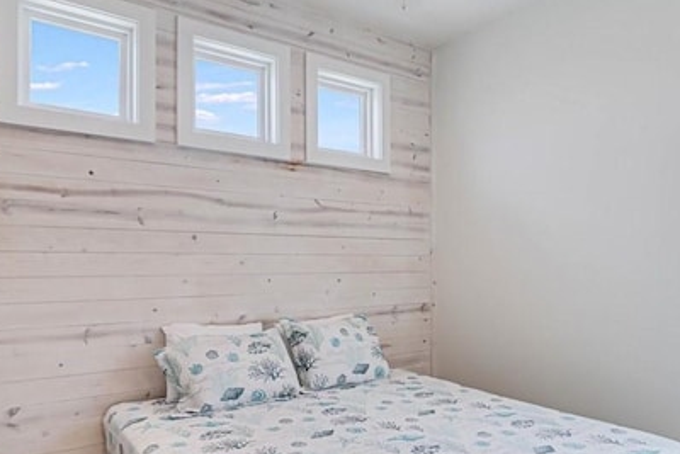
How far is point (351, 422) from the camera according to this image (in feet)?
7.46

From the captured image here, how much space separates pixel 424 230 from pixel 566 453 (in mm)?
2248

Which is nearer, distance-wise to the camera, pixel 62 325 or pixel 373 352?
pixel 62 325

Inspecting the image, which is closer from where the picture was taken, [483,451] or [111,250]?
[483,451]

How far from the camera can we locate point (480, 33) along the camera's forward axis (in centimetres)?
377

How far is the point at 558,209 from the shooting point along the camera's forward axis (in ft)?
10.6

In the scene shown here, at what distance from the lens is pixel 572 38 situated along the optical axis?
320 centimetres

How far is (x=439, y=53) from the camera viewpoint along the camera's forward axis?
4069 mm

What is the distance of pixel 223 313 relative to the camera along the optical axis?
2.97m

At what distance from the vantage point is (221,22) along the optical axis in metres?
3.06

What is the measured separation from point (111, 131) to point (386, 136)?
1.87 metres

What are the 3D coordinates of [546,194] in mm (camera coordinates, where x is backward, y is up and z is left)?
(-3292, 191, -1260)

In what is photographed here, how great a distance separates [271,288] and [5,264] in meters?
1.38

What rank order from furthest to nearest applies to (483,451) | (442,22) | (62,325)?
(442,22)
(62,325)
(483,451)

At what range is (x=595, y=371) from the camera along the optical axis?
295 cm

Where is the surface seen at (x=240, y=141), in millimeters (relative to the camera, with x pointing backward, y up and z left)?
(-3067, 482, 574)

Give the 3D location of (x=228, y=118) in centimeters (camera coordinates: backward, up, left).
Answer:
(-315, 63, 66)

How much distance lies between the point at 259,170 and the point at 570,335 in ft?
6.77

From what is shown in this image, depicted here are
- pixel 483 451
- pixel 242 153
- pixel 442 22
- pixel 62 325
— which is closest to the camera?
pixel 483 451

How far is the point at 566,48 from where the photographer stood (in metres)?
3.23

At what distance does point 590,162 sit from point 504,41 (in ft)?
3.48

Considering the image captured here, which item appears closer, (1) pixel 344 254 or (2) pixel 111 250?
(2) pixel 111 250

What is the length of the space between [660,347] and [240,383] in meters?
2.13
